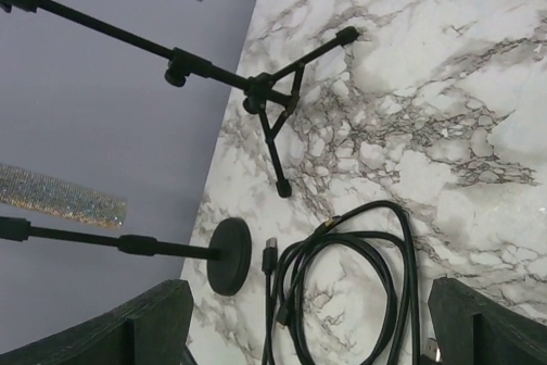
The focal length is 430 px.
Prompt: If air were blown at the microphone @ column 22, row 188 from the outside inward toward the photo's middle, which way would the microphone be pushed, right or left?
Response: right

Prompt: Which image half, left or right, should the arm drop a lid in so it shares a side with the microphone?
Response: left

